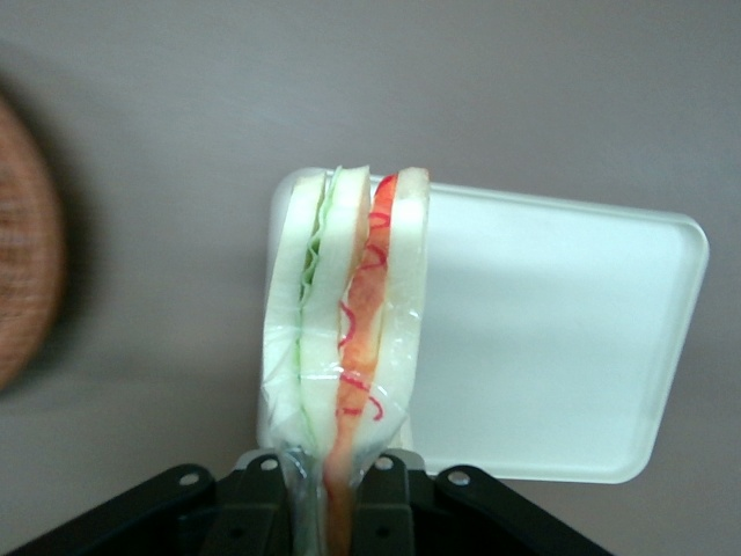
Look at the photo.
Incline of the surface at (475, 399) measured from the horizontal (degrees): 0 deg
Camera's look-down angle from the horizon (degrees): 77 deg
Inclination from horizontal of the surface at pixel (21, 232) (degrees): 35 deg
